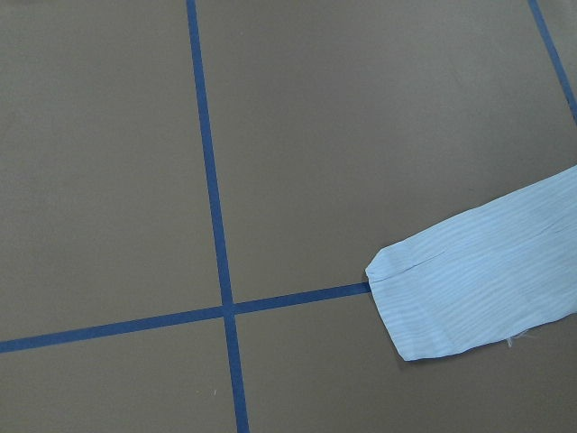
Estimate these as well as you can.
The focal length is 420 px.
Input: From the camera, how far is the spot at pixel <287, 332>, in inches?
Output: 15.1 in.
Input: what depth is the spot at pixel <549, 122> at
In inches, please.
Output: The camera is 17.8 in from the spot at pixel <549, 122>.
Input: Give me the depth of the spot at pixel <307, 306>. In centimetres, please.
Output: 39.0 cm from the camera.
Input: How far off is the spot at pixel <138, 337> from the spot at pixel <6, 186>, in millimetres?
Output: Estimated: 199 mm.
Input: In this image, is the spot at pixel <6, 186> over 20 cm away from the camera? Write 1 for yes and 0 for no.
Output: 1
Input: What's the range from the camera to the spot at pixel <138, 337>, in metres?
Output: 0.376 m or so.
